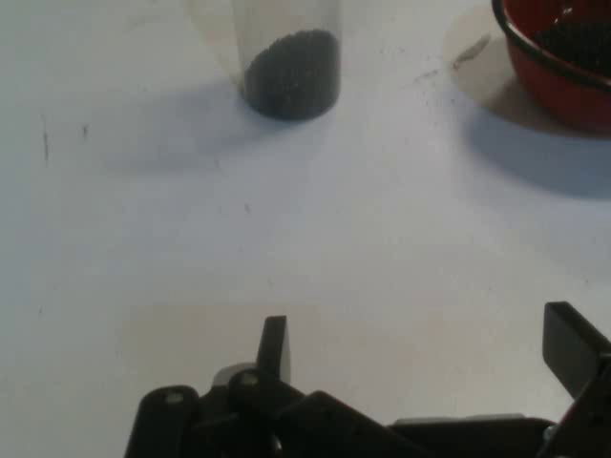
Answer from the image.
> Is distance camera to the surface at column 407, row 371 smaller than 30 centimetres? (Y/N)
Y
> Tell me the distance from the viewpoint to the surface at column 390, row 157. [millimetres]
343
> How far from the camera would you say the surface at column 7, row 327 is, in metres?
0.272
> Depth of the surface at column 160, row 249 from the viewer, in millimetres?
300
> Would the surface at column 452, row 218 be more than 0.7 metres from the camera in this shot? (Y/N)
N
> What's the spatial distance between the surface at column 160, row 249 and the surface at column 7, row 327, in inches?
3.1
